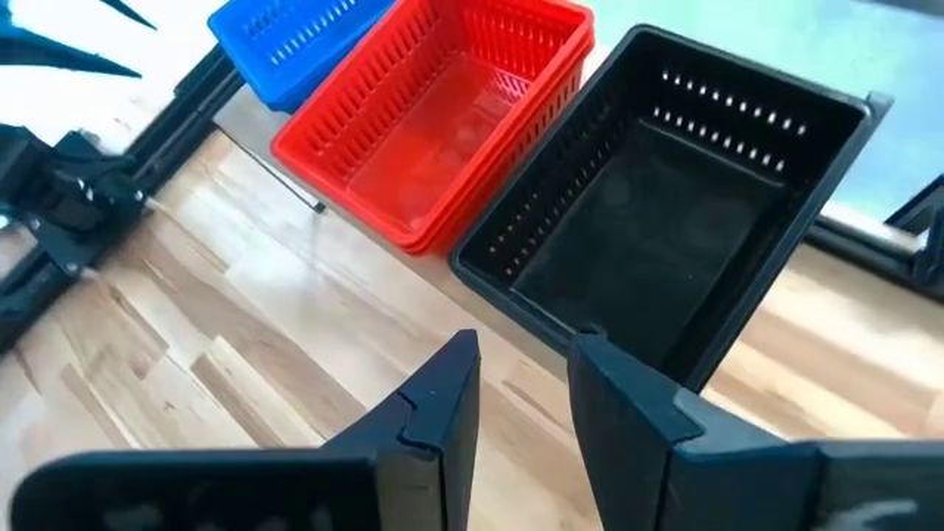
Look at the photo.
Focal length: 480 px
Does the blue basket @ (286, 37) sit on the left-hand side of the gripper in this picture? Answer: Yes
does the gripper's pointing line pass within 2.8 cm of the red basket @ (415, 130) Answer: No
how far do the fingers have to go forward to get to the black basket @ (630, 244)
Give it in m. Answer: 0.146 m
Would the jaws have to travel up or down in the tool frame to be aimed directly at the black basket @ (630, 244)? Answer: Down
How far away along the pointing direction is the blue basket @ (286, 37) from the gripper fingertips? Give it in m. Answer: 0.333 m
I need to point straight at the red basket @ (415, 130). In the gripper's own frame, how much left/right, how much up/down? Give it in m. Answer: 0.054 m to the left; 0.030 m up
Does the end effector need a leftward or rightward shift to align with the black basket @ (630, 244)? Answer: Right
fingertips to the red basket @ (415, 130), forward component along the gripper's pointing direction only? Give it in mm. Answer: 234 mm
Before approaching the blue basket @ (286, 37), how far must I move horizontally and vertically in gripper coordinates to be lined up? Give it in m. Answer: 0.170 m to the left; 0.096 m up
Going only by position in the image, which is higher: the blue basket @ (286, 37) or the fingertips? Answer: The blue basket @ (286, 37)
